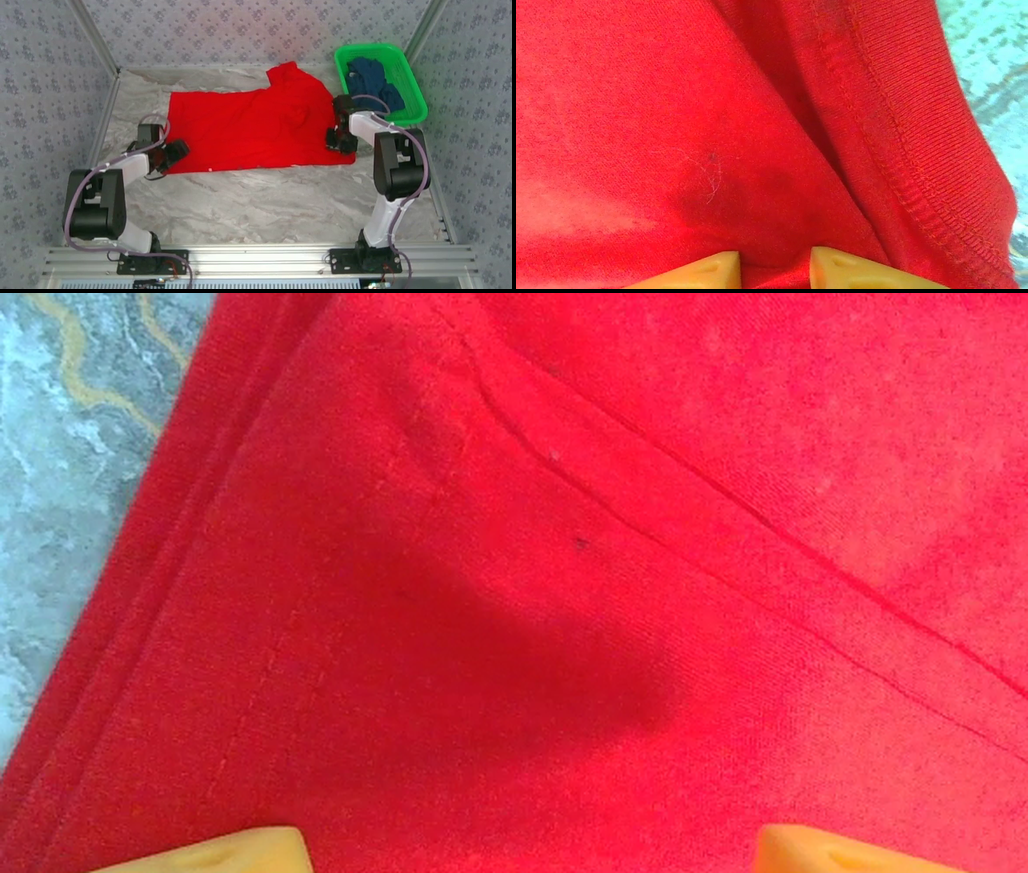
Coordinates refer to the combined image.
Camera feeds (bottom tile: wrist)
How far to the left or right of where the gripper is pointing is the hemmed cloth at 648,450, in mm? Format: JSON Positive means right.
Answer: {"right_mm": 20}
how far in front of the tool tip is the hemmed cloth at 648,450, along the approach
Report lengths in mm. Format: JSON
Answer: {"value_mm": 47}
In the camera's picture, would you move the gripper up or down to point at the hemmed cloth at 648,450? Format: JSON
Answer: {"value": "up"}
